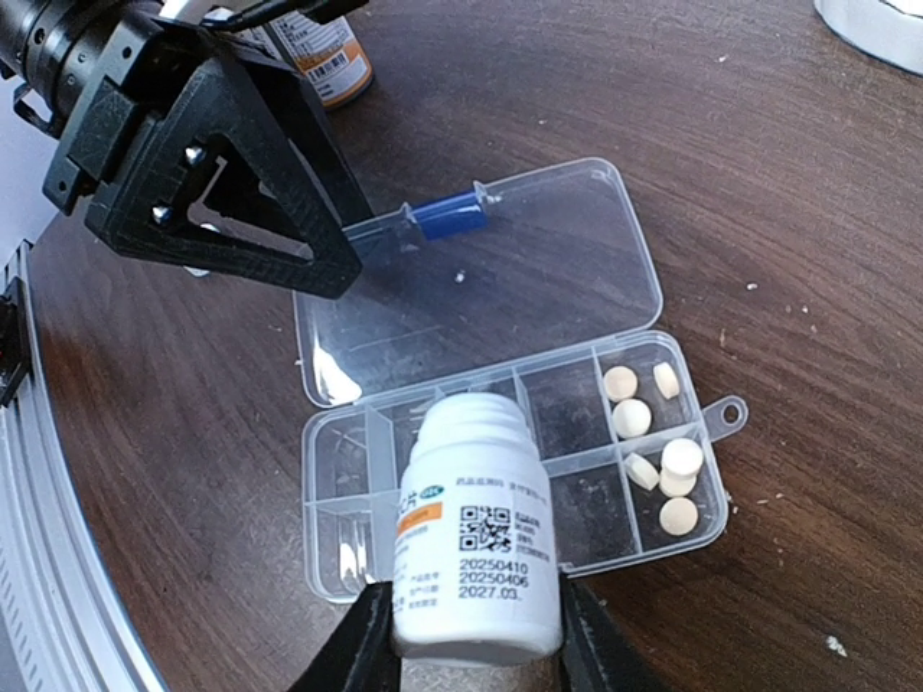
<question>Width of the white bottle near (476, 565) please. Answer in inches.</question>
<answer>I'd put it at 1.2in.</answer>
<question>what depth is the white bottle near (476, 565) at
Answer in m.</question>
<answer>0.076m, roughly.</answer>
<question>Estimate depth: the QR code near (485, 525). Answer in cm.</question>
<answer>Maybe 8.2cm.</answer>
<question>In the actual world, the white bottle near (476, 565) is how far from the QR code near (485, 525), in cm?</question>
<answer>Straight line: 0.8cm.</answer>
